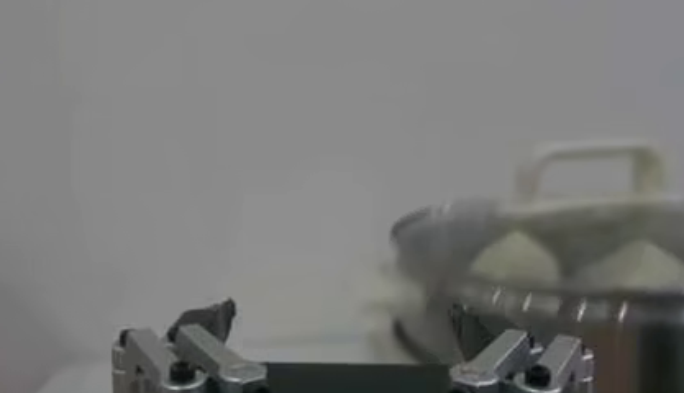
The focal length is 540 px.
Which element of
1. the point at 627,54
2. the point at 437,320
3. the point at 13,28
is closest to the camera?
the point at 437,320

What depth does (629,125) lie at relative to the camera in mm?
750

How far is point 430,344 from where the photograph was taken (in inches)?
14.53

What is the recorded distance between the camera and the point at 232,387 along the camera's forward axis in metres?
0.15

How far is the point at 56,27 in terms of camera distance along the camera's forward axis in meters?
0.67

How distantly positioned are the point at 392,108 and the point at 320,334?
32.4 cm

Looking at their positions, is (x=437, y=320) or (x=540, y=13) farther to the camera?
(x=540, y=13)

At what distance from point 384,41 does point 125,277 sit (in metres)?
0.47

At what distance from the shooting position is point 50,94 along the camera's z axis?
2.229ft

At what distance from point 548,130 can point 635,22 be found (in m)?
0.19

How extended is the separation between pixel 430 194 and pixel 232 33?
1.112ft

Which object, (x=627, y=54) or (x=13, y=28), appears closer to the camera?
(x=13, y=28)

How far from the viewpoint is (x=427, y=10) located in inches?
27.73

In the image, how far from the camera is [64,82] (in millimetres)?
679

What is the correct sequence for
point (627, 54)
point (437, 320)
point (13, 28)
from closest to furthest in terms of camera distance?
1. point (437, 320)
2. point (13, 28)
3. point (627, 54)

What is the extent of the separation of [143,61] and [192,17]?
86mm

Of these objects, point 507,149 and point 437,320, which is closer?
point 437,320

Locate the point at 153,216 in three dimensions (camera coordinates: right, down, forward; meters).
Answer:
(-0.253, 0.027, 0.716)

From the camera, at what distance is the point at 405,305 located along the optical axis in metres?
0.36

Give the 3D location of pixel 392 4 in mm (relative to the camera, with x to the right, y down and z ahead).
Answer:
(66, -251, 699)

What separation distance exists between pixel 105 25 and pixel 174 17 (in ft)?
0.29

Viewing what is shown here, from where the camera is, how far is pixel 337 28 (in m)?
0.70

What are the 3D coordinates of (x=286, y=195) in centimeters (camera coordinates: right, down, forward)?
(-7.5, -0.1, 72.7)
